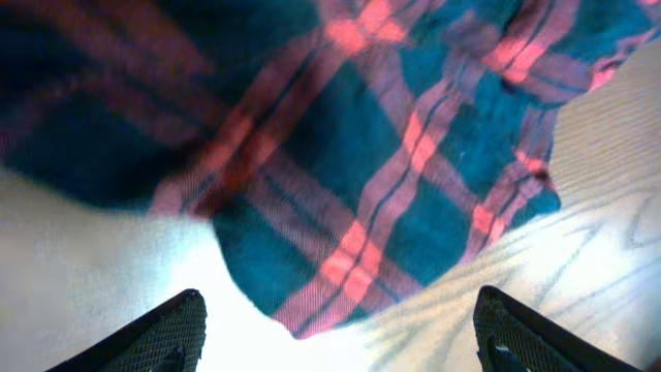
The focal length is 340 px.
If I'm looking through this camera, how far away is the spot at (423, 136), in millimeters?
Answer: 182 mm.
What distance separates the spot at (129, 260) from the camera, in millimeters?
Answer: Close to 136 mm.
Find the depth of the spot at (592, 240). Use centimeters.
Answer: Around 28.3 cm.
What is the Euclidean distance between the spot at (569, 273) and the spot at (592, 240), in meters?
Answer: About 0.038 m apart.
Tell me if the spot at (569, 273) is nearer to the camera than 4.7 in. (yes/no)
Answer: no
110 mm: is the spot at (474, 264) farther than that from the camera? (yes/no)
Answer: yes
